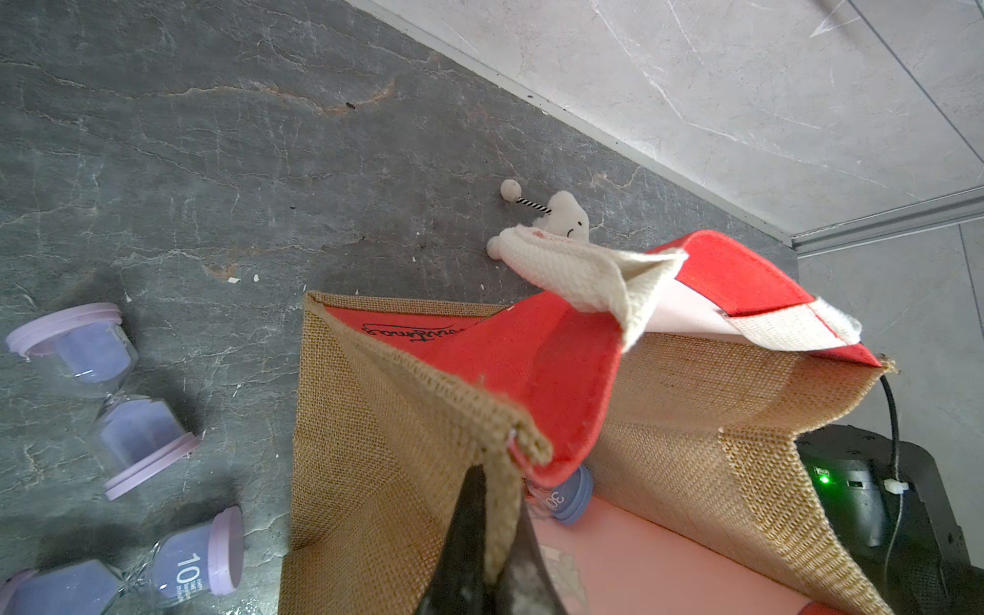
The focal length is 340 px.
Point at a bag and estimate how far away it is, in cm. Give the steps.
Pixel: (695, 464)
Opposite edges: (296, 421), (832, 421)
Size in pixels = 832 − 296 = 536 px
Actual size ≈ 30.2 cm
Distance = focal length × actual size / size in pixels = 340 × 30.2 / 536 = 19.2 cm
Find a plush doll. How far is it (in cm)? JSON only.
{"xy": [565, 221], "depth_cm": 35.4}
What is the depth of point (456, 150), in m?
0.36
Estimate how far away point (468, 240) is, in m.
0.35
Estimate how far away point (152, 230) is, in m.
0.24
